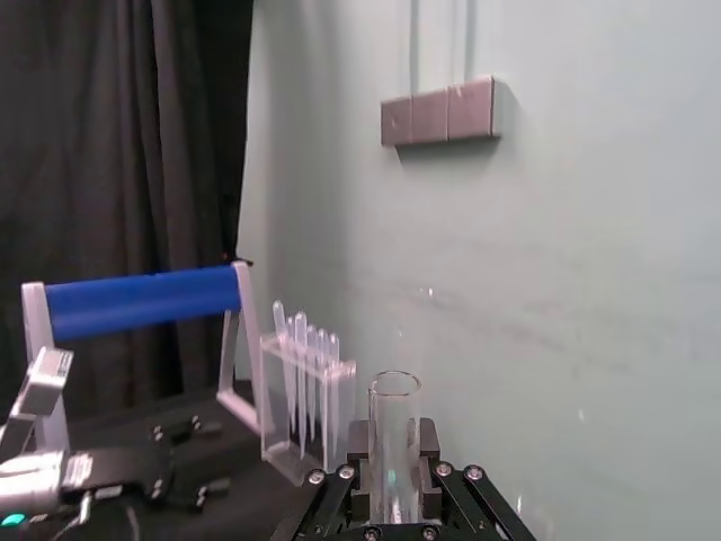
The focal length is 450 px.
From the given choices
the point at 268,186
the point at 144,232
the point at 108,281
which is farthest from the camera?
the point at 268,186

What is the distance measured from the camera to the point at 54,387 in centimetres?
34.5

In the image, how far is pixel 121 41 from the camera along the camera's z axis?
95.9 cm

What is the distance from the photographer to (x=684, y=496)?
1.906 feet

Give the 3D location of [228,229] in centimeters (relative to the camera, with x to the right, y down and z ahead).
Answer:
(-36.6, -12.9, 118.8)

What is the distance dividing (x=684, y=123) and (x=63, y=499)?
0.791 meters

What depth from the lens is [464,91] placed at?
73.3 centimetres

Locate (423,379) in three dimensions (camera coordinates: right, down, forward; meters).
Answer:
(0.123, 0.215, 0.936)

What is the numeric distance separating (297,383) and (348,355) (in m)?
0.525

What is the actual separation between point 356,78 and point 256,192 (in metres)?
0.567

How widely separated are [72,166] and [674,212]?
3.988 ft

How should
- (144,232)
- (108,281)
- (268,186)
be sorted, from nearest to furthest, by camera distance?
(108,281) < (144,232) < (268,186)

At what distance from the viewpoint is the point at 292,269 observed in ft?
4.281

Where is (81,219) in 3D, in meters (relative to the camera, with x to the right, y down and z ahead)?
(-0.693, -0.143, 1.077)

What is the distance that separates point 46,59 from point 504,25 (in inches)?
39.35

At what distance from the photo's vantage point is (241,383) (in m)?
0.893

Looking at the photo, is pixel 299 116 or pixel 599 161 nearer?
pixel 599 161

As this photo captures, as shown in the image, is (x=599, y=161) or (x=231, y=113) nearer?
(x=599, y=161)

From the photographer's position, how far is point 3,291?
1.070 metres

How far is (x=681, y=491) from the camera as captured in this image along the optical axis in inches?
22.94

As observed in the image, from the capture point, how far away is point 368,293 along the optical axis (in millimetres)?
1042

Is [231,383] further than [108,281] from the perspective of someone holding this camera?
Yes

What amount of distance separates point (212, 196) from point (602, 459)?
887mm
